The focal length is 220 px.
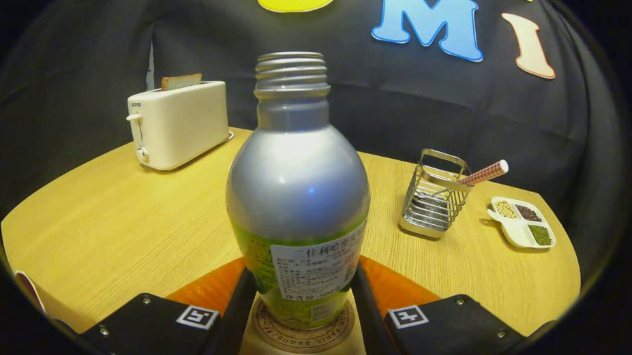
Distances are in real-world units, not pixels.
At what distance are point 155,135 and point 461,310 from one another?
465mm

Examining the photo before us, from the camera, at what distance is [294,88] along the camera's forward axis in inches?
2.80

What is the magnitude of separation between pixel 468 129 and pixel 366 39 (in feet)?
1.272

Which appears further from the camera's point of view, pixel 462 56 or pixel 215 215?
pixel 462 56

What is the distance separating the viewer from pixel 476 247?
23.2 cm

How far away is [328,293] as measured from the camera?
10.2 cm

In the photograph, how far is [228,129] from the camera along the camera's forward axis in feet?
1.757

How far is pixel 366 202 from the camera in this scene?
0.298ft

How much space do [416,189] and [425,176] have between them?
0.059 metres

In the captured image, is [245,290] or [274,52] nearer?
[245,290]

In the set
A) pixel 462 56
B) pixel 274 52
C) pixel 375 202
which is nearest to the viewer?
pixel 375 202

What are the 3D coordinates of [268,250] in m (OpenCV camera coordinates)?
(-0.018, 0.033, 0.082)

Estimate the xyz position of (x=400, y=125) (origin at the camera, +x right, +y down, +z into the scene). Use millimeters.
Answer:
(229, -158, 558)

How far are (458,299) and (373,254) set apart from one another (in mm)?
170

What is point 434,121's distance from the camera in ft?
1.693

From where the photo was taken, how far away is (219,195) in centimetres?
32.9

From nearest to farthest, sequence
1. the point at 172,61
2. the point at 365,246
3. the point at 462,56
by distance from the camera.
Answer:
the point at 365,246
the point at 462,56
the point at 172,61

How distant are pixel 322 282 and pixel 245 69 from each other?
2.431 ft

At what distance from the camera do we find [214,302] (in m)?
0.082

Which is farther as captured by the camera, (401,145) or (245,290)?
(401,145)

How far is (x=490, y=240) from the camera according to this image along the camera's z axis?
241 mm

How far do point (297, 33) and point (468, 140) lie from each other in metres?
0.595

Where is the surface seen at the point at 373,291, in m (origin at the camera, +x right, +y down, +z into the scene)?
(0.030, 0.067, 0.098)
